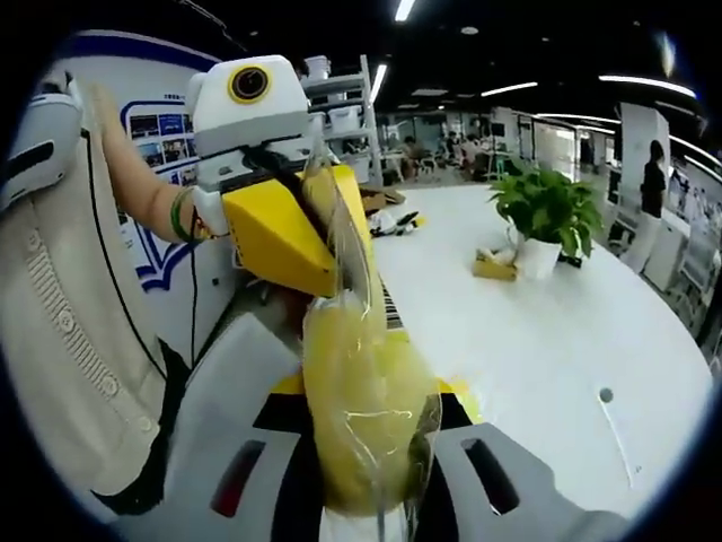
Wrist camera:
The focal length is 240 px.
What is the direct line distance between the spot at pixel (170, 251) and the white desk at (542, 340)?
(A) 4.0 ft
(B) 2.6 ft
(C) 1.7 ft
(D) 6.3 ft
D

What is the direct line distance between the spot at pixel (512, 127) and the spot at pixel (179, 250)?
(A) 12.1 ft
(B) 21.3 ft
B

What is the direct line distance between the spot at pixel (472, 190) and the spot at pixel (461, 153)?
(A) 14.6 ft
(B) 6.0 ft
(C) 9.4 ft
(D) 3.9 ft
A

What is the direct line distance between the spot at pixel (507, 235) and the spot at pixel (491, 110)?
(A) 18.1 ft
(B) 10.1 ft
A

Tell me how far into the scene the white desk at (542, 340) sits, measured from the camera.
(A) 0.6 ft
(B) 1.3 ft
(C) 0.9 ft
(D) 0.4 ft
B

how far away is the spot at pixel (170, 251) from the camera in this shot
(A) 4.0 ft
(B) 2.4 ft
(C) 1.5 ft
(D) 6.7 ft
A

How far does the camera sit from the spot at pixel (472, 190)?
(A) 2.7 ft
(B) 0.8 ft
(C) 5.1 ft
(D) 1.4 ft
C

